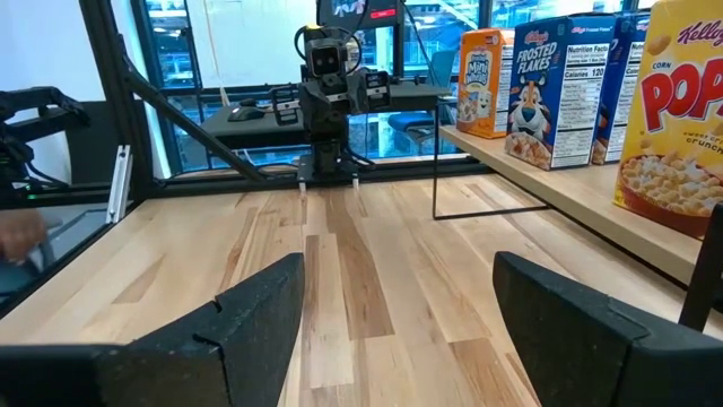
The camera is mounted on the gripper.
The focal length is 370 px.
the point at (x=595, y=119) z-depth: 30.6 centimetres
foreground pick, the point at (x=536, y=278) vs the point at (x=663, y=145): the point at (x=536, y=278)
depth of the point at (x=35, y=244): 54.4 centimetres
